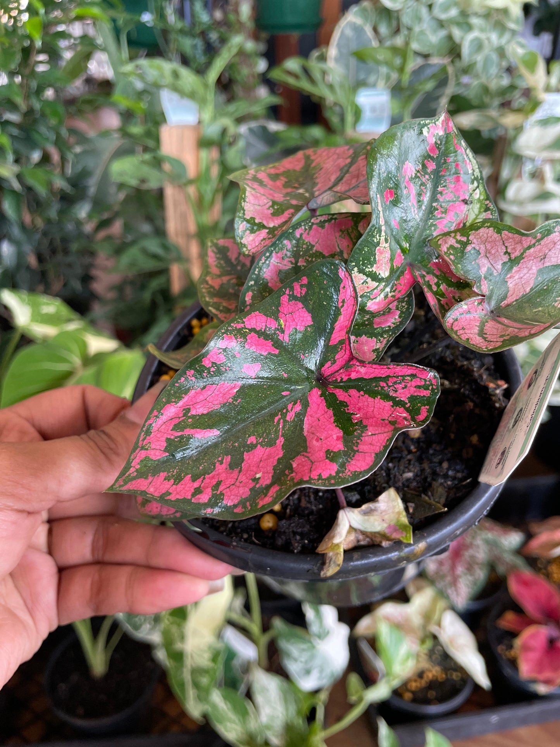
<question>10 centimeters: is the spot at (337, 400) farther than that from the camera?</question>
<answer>Yes</answer>
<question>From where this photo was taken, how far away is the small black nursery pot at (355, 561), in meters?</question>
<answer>0.236</answer>
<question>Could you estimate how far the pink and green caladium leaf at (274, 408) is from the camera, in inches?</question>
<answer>8.8</answer>
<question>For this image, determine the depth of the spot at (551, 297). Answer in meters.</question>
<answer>0.218</answer>
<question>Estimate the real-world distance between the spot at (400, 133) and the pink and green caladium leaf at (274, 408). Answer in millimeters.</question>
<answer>103</answer>
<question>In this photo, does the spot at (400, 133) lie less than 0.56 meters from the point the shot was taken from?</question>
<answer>Yes</answer>
